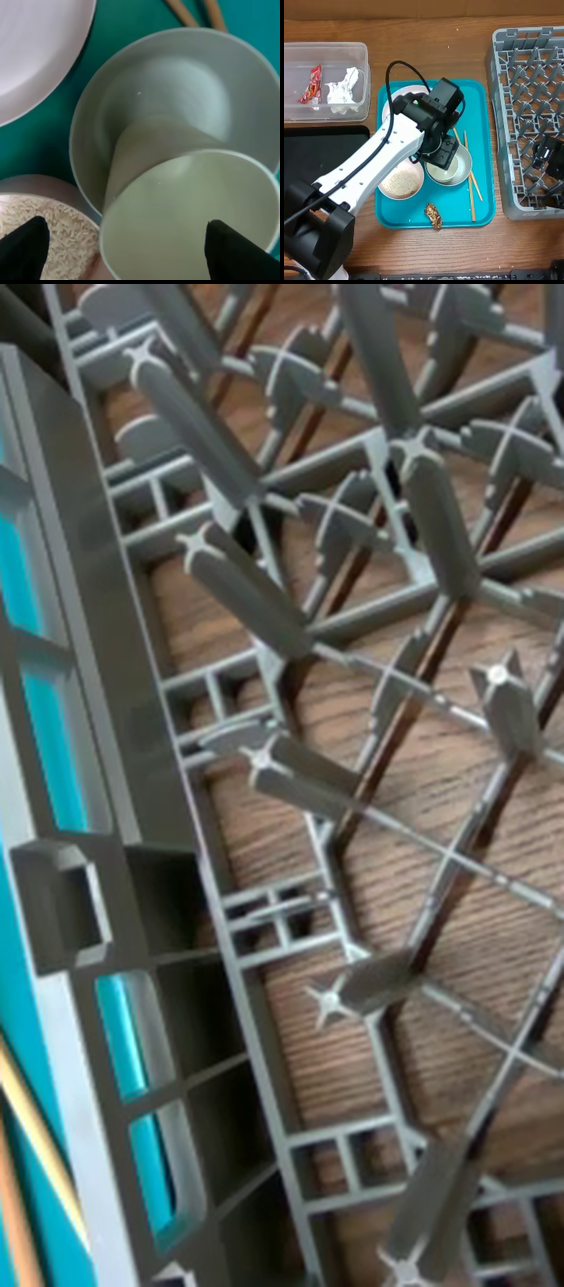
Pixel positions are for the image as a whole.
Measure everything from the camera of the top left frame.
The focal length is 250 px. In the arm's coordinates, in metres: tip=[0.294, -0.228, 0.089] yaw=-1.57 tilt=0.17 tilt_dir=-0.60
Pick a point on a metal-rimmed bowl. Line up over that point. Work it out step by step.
Metal-rimmed bowl: at (189, 85)
Spot straight below the gripper: (116, 156)
Offset right in the image ~ 0.048 m
Offset up in the image ~ 0.045 m
Image right, in the arm's axes = (cos(yaw), sin(yaw)) = (cos(-1.57), sin(-1.57)) = (0.001, -1.000)
Image up, in the arm's axes = (-sin(yaw), cos(yaw)) = (1.000, 0.001)
Move = offset right * image right + offset up * image up = 0.048 * (0.001, -1.000) + 0.045 * (1.000, 0.001) = (0.045, -0.048) m
New position = tip + move = (0.294, -0.228) + (0.045, -0.048) = (0.339, -0.276) m
Length of the move = sqrt(0.045**2 + (-0.048)**2) = 0.066 m
Already lined up (within 0.02 m)? 0.066 >= 0.02, so no
